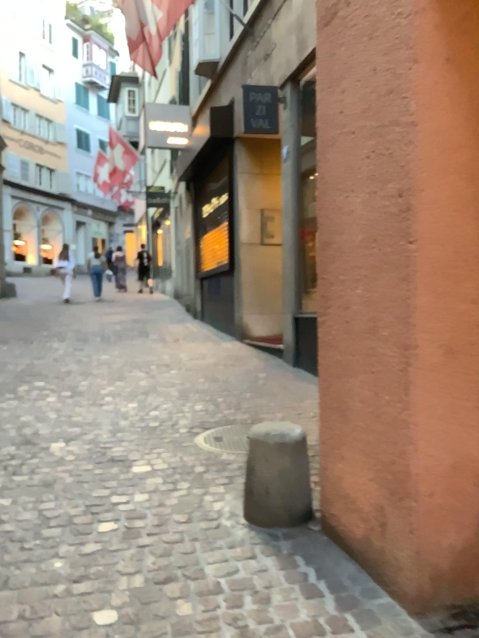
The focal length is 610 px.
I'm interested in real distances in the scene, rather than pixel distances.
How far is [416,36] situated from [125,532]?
2.28 m

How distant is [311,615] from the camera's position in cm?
205

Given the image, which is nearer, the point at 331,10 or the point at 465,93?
the point at 465,93

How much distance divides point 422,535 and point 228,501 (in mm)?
1184

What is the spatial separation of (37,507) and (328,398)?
1579mm

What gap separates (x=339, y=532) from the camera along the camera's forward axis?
97.2 inches

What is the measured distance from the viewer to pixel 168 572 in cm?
236

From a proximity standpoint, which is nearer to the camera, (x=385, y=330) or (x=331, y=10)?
(x=385, y=330)

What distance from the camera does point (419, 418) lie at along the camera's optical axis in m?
2.08

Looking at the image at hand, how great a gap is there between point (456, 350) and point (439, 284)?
0.23m

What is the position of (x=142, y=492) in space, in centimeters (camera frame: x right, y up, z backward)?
(-50, -90, -317)

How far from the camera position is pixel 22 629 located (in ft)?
6.70

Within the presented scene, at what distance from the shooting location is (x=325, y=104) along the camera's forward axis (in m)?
2.51

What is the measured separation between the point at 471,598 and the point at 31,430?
3.22 m

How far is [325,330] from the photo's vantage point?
2490mm

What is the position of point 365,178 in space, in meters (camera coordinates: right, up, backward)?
(0.47, 0.53, -2.32)

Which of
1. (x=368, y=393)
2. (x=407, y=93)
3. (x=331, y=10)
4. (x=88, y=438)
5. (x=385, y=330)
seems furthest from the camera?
(x=88, y=438)

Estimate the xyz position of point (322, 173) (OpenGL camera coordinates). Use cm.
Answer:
(35, 61, -258)

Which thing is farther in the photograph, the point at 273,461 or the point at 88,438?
the point at 88,438

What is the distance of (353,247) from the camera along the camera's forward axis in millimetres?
2383

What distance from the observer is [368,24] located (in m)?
2.27

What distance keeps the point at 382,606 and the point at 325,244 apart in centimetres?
138

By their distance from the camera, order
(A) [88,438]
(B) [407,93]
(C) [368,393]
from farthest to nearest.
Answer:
(A) [88,438], (C) [368,393], (B) [407,93]
